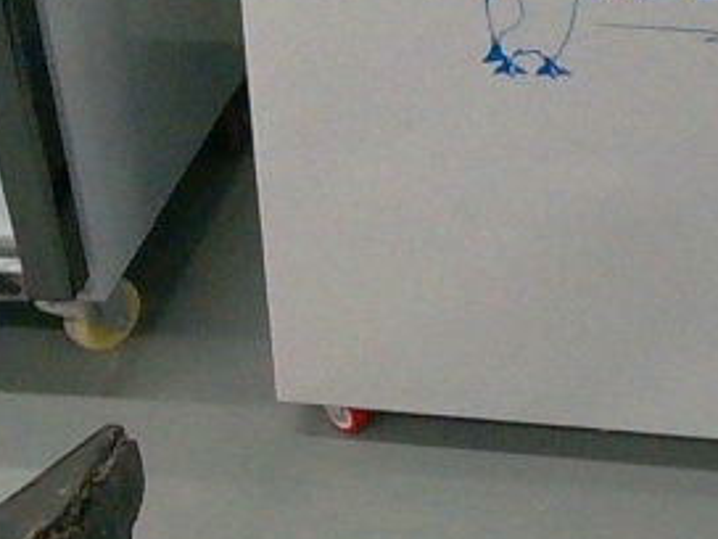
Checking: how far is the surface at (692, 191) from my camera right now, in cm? 62.4
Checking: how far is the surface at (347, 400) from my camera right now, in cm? 77.1
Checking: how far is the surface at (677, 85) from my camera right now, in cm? 59.4
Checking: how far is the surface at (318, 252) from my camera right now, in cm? 70.6
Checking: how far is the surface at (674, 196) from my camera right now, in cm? 62.8
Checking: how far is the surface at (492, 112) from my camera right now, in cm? 62.3
